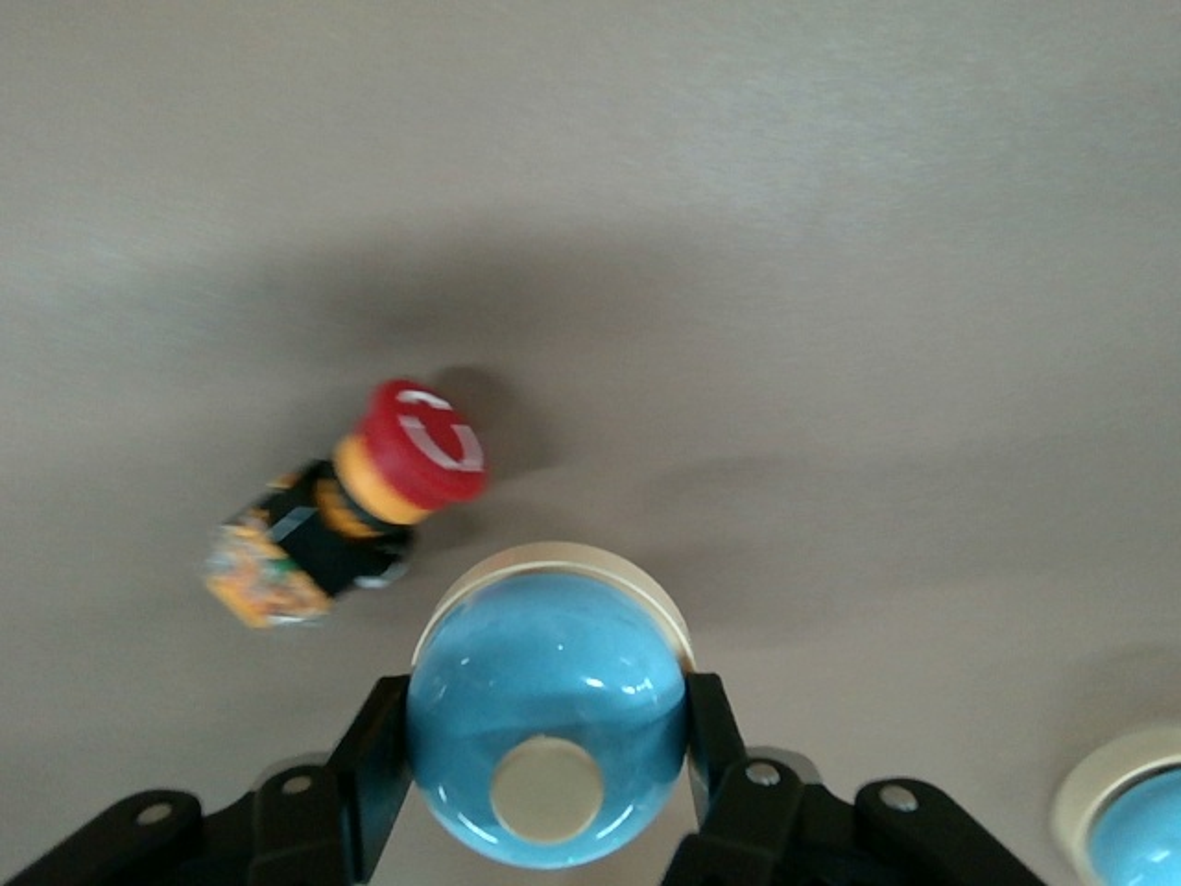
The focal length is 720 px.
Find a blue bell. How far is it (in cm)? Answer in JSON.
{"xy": [548, 739], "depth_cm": 12.5}
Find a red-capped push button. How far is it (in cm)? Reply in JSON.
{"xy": [351, 508], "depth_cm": 18.8}
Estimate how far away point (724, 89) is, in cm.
17.9
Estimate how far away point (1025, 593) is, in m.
0.217
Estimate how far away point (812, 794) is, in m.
0.115
